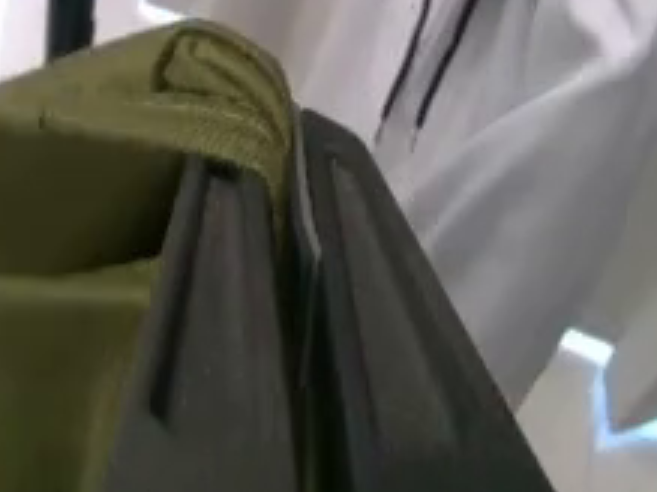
Does the spot at (631, 484) or the spot at (649, 43) sit farther from the camera? Format: JSON

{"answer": "spot at (631, 484)"}

Please tell me the depth of the spot at (589, 4) as seen from the camera. In metres, please. No need to be exact. Format: JSON

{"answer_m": 0.39}

What's the z-distance of the spot at (655, 16) from the camera (metres)? No need to be exact. Format: JSON

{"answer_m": 0.38}

